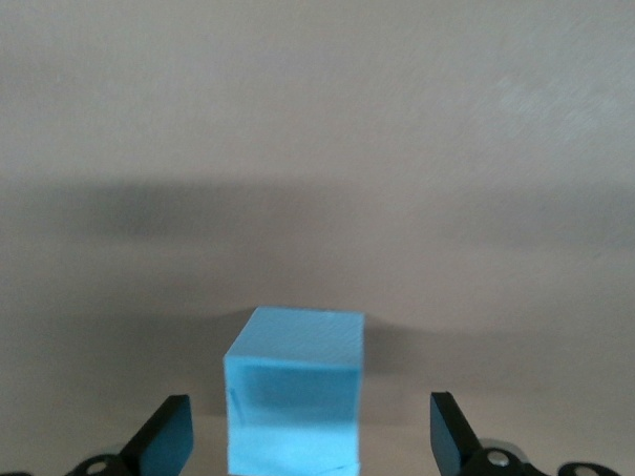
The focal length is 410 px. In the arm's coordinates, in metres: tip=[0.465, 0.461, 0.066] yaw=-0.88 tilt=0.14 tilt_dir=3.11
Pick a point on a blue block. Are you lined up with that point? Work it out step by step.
Blue block: pixel (295, 361)
Spot straight below the gripper: (313, 394)
Offset right in the image ≈ -0.008 m
Offset up in the image ≈ 0.013 m
Image right, in the arm's axes = (cos(yaw), sin(yaw)) = (cos(-0.88), sin(-0.88)) = (0.637, -0.771)
Image up, in the arm's axes = (-sin(yaw), cos(yaw)) = (0.771, 0.637)
Move = offset right · image right + offset up · image up = -0.008 · (0.637, -0.771) + 0.013 · (0.771, 0.637) = (0.005, 0.014) m
Goal = tip + move = (0.465, 0.461) + (0.005, 0.014) = (0.470, 0.475) m
Distance to move = √(0.005² + 0.014²) = 0.015 m
Lined up (within 0.02 m)? 0.015 < 0.02, so yes
